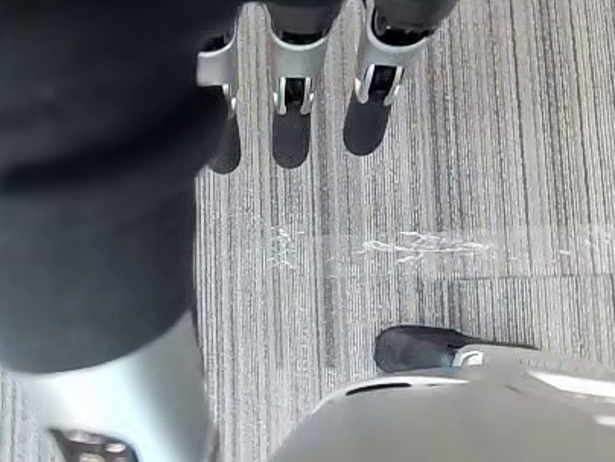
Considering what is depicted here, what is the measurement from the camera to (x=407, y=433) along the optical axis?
0.404ft

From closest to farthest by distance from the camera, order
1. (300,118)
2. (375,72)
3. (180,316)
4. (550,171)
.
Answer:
(180,316) → (375,72) → (300,118) → (550,171)

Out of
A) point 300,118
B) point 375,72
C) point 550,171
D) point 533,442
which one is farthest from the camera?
point 550,171

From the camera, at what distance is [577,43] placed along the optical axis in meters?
0.588

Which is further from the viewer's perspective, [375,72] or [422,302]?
[422,302]

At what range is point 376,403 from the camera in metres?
0.147

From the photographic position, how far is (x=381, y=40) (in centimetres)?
14.6

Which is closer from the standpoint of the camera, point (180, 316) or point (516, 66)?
point (180, 316)

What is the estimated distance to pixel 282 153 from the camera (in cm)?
21.2

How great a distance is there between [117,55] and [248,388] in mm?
602

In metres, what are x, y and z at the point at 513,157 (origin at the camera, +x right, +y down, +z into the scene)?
(0.233, -0.082, 0.582)

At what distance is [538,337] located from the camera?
553 mm

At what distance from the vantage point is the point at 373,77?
16.4cm

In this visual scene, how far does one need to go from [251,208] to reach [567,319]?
0.390 meters

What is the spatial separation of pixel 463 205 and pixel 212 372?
383 mm

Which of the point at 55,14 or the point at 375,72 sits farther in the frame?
the point at 375,72

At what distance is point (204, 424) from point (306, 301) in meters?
0.536

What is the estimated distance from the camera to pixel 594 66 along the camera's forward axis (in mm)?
582

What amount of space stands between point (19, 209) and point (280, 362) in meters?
0.582

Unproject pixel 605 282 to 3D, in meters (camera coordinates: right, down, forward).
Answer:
(0.318, 0.058, 0.551)

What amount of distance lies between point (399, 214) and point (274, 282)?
0.179 metres

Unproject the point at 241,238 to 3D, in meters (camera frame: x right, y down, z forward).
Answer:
(-0.092, 0.010, 0.628)

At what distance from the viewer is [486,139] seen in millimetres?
590
